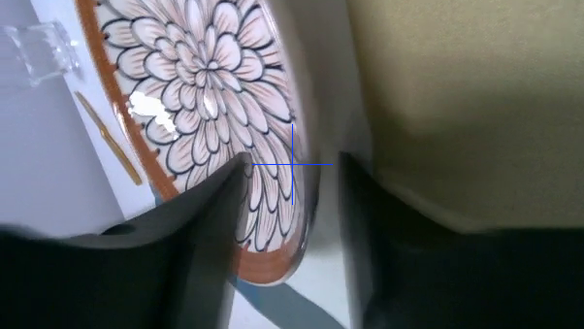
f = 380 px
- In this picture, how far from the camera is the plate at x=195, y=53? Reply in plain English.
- Its depth is about 19.7 centimeters.
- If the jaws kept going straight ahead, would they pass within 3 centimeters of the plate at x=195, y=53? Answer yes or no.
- No.
